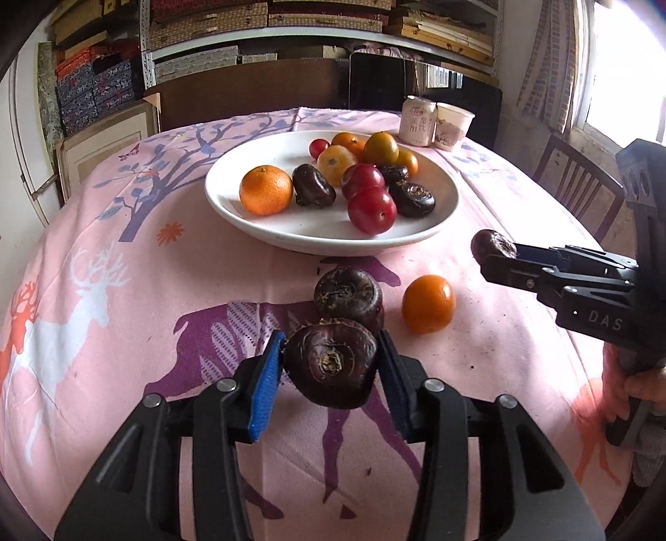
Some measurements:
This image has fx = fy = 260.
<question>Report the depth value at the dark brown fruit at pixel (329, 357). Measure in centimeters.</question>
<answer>9.9</answer>
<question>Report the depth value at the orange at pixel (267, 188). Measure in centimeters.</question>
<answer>19.2</answer>
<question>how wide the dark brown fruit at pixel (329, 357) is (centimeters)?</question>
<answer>3.8</answer>
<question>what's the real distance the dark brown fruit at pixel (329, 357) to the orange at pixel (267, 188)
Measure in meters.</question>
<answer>0.147</answer>
